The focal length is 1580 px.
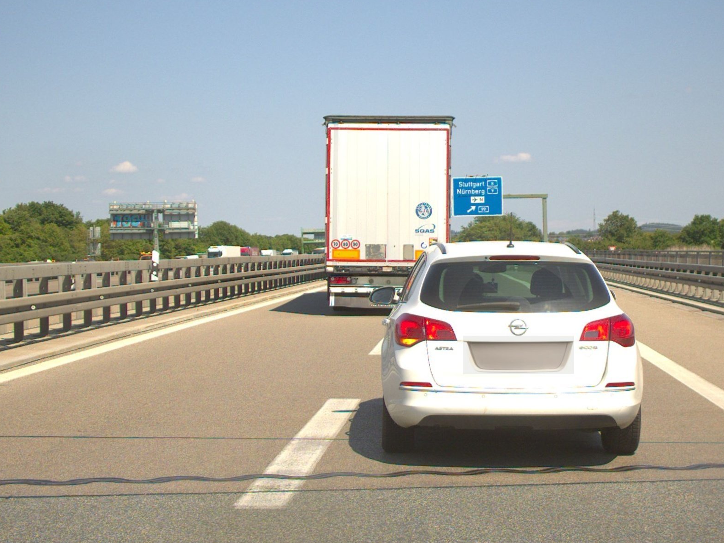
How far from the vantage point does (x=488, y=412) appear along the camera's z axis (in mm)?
9341

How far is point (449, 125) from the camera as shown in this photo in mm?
31131

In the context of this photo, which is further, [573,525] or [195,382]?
[195,382]

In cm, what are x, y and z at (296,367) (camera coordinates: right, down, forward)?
(-77, 113, 1870)

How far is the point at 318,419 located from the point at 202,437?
5.04 feet

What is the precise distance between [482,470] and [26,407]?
558cm

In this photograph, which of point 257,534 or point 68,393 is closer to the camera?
point 257,534

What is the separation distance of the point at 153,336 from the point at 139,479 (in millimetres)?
14510

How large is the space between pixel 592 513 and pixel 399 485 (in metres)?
1.29

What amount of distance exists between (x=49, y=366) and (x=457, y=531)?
36.8 ft

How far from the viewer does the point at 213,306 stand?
34216 mm

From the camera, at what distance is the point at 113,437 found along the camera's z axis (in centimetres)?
1212

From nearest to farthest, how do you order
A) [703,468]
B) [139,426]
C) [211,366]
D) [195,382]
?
1. [703,468]
2. [139,426]
3. [195,382]
4. [211,366]

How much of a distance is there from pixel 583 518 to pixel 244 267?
33546 mm

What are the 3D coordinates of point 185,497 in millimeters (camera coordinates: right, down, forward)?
(-1036, 1313, 9244)

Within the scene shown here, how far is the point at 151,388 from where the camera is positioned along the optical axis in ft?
52.1

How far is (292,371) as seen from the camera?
1802cm

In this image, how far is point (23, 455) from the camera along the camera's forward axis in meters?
11.0

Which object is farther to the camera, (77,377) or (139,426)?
(77,377)

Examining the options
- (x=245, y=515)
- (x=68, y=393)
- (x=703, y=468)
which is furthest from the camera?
(x=68, y=393)

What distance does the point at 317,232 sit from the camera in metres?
31.2

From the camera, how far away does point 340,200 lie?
3129cm

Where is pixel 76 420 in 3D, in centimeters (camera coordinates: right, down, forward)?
(-235, 122, 1298)
